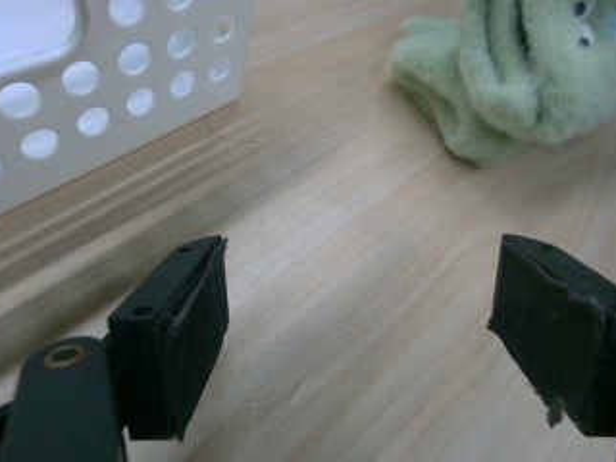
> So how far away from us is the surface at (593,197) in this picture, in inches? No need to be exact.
About 7 inches.
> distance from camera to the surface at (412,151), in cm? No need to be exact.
The surface at (412,151) sits about 17 centimeters away.
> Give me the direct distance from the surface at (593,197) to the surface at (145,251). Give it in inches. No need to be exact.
7 inches
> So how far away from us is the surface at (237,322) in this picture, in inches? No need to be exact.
5 inches, roughly.
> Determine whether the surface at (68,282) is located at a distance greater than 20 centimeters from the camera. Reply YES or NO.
NO
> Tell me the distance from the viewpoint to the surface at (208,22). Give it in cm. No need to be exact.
Somewhere near 12 centimeters.
